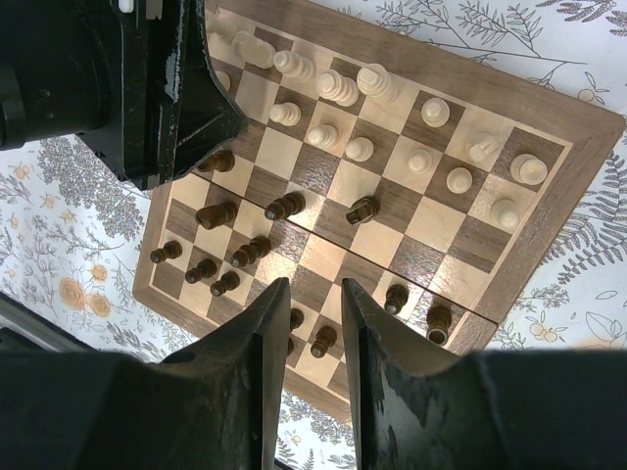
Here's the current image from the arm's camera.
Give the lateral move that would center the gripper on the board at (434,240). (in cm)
right: 8.2

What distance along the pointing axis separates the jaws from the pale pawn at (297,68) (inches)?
6.0

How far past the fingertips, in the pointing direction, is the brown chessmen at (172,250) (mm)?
123

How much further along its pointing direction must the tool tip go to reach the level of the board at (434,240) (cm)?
8.6

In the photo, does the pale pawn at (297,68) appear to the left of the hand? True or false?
true

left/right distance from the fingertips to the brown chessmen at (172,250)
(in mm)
left: 121

